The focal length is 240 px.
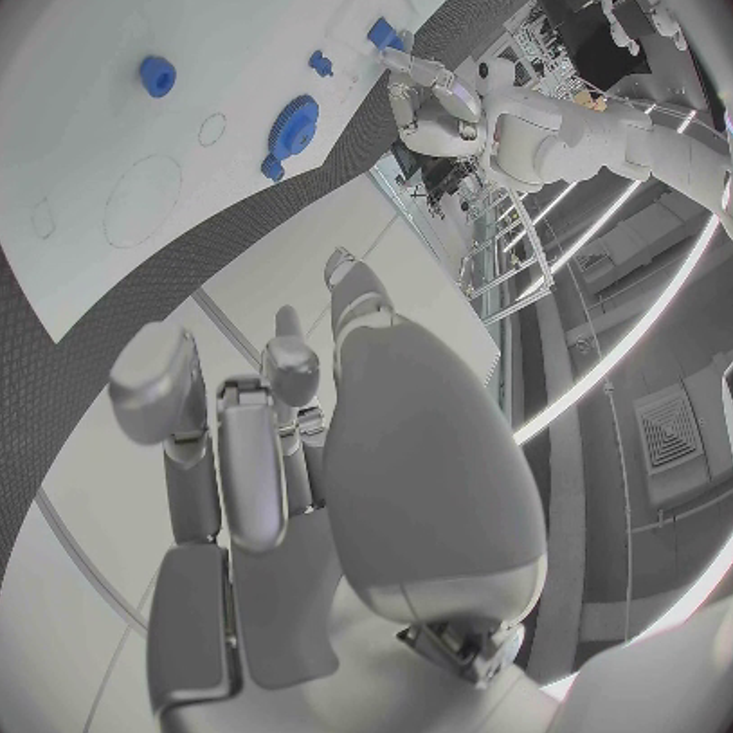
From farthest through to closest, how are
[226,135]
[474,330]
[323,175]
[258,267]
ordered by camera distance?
[474,330] → [258,267] → [323,175] → [226,135]

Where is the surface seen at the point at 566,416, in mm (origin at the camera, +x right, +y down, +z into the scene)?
(1914, 392, 1854)

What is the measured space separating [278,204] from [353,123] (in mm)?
162

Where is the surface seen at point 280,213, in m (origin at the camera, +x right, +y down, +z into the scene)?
(-0.150, -0.215, 0.374)

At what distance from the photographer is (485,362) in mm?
1391

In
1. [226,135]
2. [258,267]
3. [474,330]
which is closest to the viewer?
[226,135]

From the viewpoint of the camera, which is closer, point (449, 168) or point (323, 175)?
point (323, 175)

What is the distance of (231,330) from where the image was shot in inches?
38.58

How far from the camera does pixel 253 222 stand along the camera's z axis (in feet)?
1.020

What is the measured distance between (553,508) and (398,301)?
199.5cm

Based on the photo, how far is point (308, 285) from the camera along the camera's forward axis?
1054 mm

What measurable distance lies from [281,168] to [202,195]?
0.091m

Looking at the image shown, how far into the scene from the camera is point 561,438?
1.836m

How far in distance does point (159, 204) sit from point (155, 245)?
0.042 m

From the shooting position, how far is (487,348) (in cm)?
138.1

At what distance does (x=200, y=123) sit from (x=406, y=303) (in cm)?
113.4

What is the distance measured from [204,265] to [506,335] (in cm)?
314.3

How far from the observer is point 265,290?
100.7cm

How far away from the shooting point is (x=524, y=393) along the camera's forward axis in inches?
99.01

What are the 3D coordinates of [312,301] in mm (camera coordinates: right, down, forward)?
(-245, -236, 1069)

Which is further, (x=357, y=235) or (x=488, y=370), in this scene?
(x=488, y=370)

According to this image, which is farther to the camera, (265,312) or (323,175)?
(265,312)

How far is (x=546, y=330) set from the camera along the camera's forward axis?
99.06 inches
